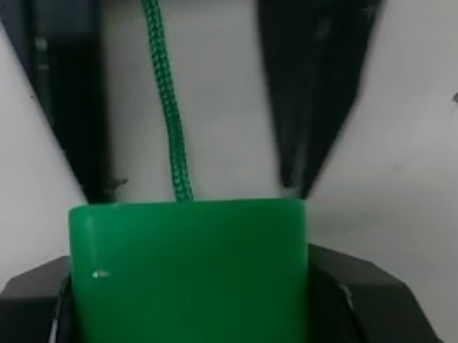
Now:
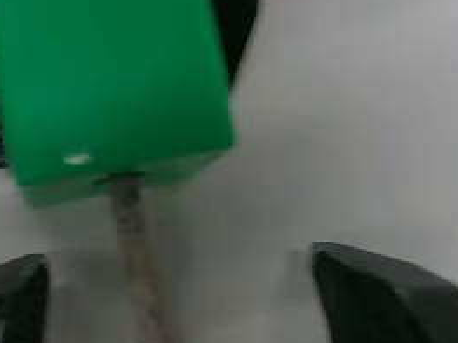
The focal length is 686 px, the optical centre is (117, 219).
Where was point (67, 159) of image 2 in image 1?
moved
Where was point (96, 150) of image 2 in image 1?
moved
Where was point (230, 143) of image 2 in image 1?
moved
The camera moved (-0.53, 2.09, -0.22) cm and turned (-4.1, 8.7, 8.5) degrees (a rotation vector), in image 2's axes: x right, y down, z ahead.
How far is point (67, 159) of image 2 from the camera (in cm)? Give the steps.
Same point in image 1: it moved, so can't triangulate
Estimated depth ≈ 8.1 cm
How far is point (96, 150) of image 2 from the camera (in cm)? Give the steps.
Same point in image 1: it moved, so can't triangulate
Estimated depth ≈ 8.1 cm
